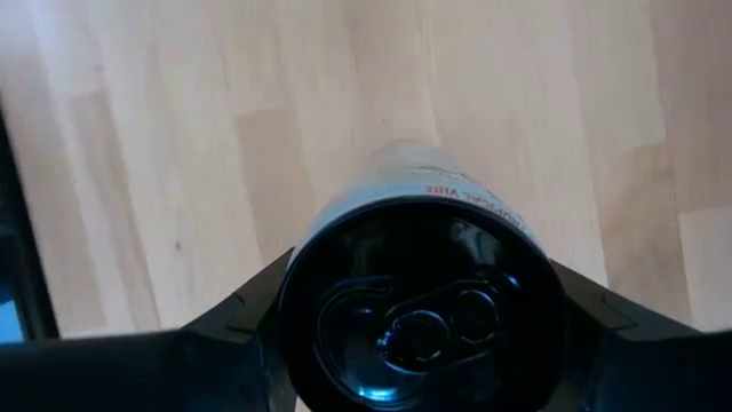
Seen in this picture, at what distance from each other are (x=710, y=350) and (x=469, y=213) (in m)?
0.04

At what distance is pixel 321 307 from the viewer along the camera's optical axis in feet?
0.24

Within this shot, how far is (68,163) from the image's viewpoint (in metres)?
0.29

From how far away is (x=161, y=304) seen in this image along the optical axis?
28.7 cm

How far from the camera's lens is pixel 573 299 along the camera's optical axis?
7.6 cm

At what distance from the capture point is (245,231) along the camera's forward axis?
0.28 m

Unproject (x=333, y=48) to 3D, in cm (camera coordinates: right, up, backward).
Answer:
(-2.2, 10.9, -25.9)

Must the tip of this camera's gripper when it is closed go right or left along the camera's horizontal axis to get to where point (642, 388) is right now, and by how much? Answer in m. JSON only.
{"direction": "right", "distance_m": 0.032}

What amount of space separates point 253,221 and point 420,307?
0.734 ft

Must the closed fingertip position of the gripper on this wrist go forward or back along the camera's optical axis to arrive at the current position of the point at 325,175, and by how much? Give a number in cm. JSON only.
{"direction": "forward", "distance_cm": 15.6}

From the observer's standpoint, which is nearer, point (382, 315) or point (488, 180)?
point (382, 315)

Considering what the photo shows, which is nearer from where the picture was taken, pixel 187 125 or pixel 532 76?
pixel 532 76

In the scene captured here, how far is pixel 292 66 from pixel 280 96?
0.02 metres

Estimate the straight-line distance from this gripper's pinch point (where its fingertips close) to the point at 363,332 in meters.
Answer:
0.04

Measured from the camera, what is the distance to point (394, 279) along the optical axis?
2.77 inches

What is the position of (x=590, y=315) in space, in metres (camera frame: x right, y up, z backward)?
(0.042, -0.021, -0.069)

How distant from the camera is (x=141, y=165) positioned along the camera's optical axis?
28.2 cm

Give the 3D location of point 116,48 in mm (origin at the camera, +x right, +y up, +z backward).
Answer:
(-188, 118, -279)

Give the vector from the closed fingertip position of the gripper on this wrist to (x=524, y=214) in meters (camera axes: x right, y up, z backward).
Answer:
(0.097, 0.012, -0.141)

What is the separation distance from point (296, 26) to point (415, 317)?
9.76 inches

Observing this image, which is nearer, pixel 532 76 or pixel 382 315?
pixel 382 315

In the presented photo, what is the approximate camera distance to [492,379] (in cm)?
7.2

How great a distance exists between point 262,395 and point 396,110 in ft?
0.71

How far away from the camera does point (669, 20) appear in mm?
233

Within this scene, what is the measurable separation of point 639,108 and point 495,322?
242mm
